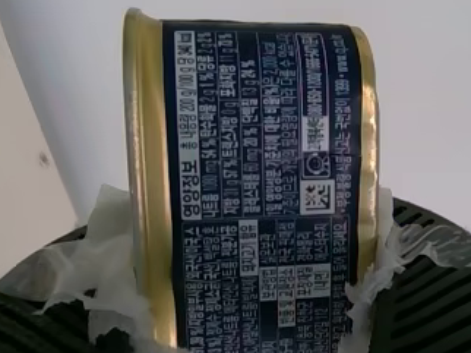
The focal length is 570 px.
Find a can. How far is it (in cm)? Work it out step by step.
Pixel: (253, 116)
Endpoints: (135, 233), (375, 221)
Size in the image = √((375 - 135)² + (233 - 221)²) = 240 px
Actual size ≈ 4.4 cm
Depth = focal length × actual size / size in the image = 570 × 4.4 / 240 = 10.4 cm
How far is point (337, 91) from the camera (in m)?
0.10
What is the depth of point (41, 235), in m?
0.73
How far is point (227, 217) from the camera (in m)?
0.10
